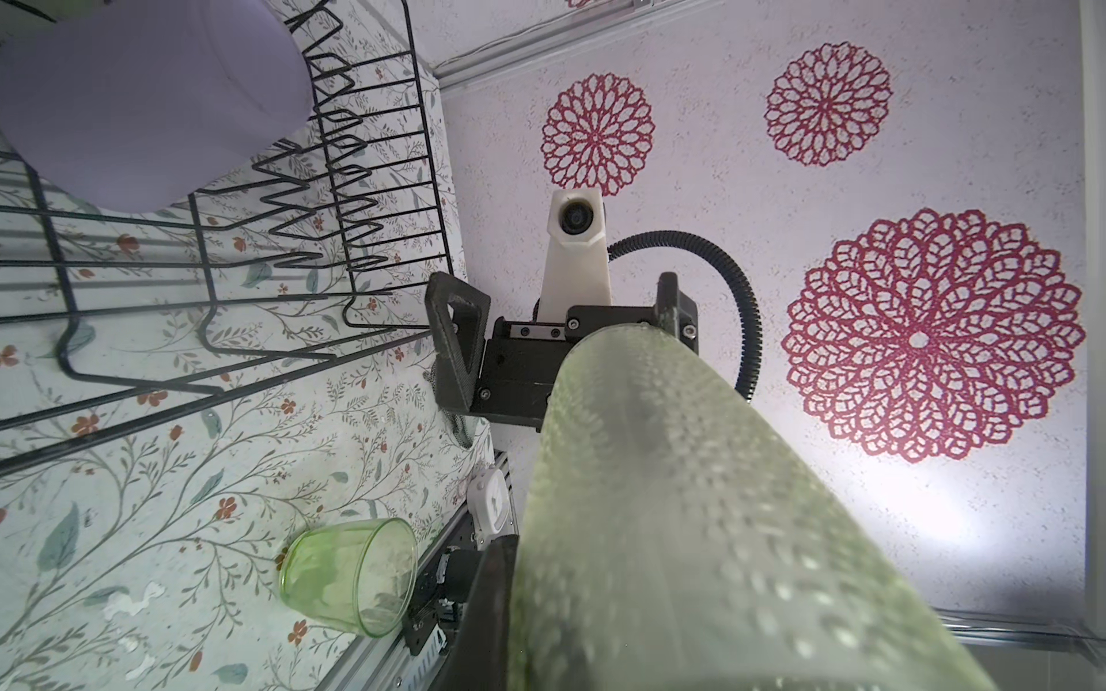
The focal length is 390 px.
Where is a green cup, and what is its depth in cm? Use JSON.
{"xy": [347, 574], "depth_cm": 29.9}
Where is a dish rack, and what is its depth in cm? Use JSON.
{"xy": [313, 240], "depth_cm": 40.4}
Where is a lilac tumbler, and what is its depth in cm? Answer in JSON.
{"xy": [151, 92], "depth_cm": 17.5}
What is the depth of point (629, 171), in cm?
71.4
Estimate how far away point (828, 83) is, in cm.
60.7
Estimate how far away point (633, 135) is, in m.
0.702
